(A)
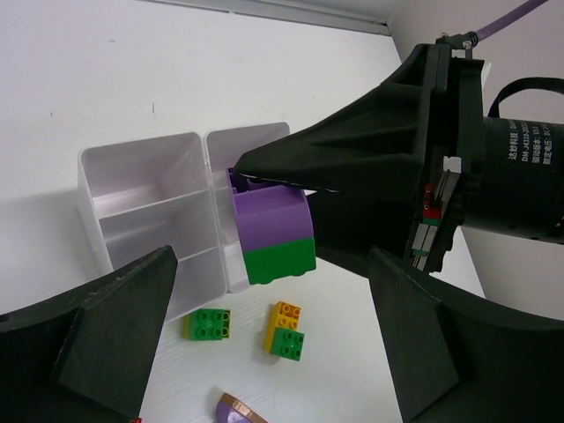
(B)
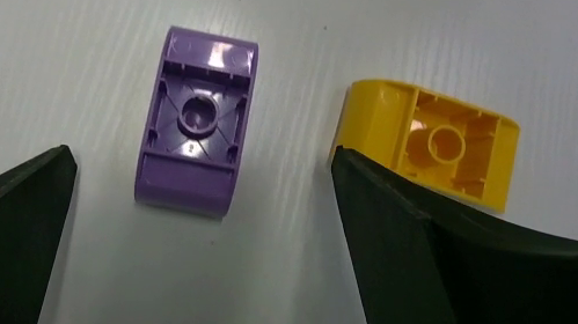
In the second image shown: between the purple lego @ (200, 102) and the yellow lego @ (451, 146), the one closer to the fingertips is the purple lego.
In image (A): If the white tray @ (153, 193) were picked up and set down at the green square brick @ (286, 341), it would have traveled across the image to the right.
